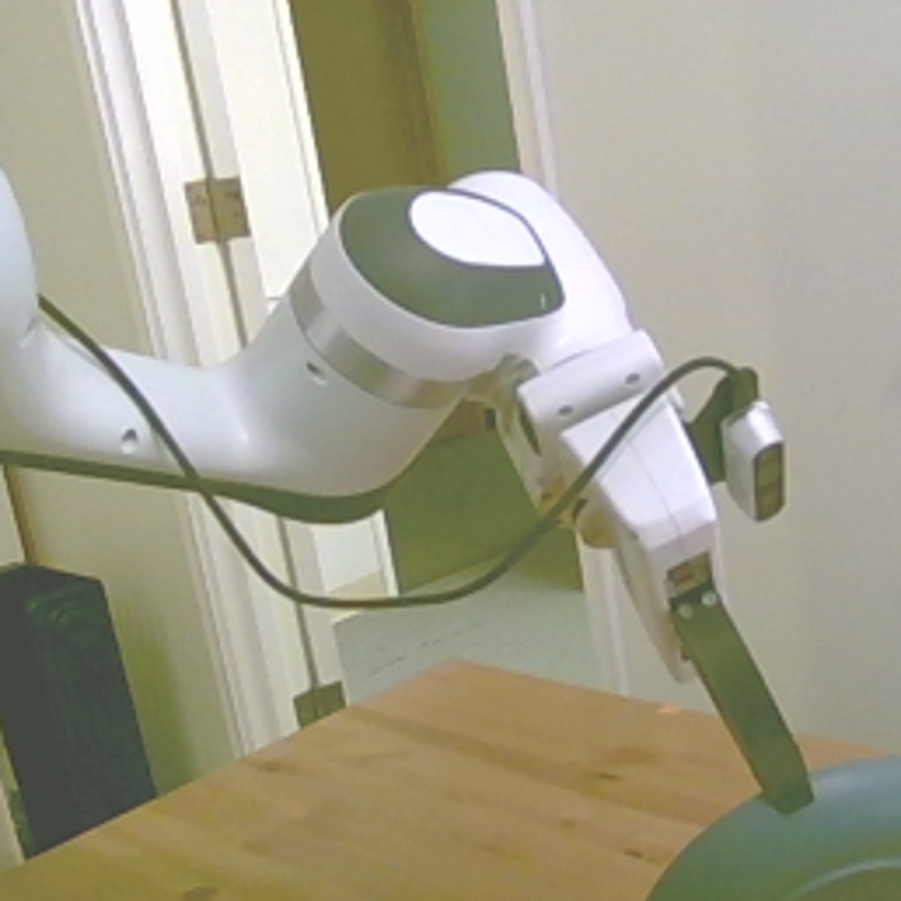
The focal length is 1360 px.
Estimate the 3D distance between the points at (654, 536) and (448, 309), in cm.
13.8
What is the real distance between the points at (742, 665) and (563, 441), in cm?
12.7
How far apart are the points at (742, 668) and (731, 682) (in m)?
0.008
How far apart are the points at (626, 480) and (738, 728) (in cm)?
12.5
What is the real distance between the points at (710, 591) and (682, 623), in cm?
1.9
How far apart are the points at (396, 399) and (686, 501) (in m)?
0.15
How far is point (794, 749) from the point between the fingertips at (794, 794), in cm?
2.0
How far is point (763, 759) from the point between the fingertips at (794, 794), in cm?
2.1
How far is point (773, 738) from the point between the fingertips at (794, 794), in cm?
2.6
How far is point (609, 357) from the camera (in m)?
0.59
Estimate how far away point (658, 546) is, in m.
0.56
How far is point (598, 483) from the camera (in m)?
0.55
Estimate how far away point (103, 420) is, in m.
0.58
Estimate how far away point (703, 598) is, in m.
0.60
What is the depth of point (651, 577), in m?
0.58
